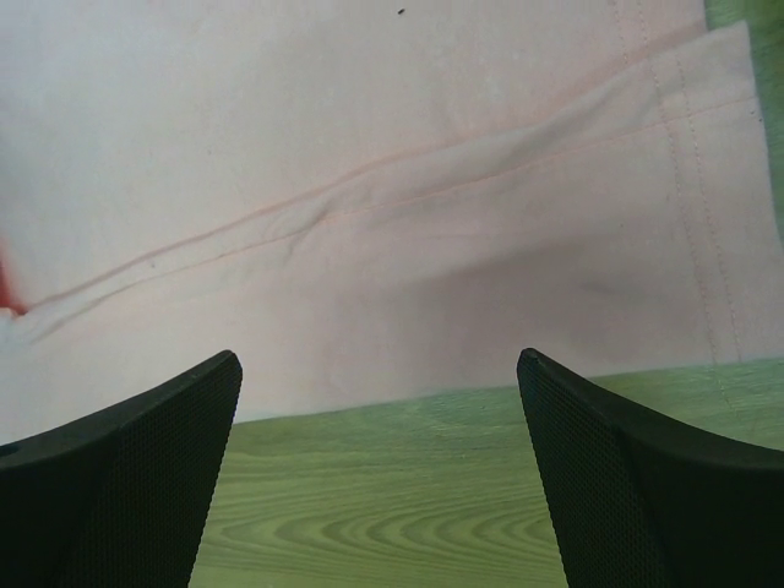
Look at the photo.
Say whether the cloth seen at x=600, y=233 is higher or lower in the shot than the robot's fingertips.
Higher.
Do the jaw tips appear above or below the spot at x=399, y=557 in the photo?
Above.
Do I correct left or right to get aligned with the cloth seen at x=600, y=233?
Right.
